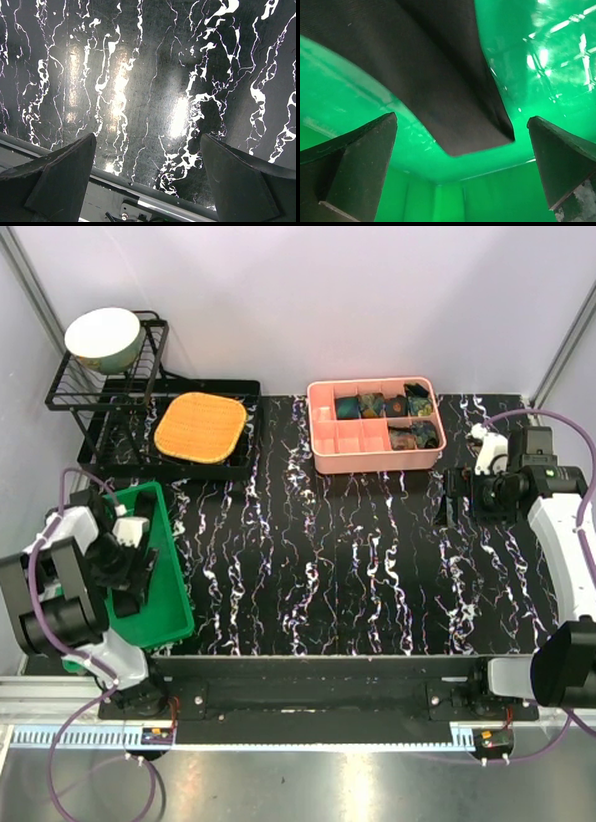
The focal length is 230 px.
how much do we shift the wrist sideways to center the fingers on the green bin at (559, 36)
right by 5.0 cm
How far past the fingertips, in the pointing direction, is the green bin at (559, 36)?
1.6 cm
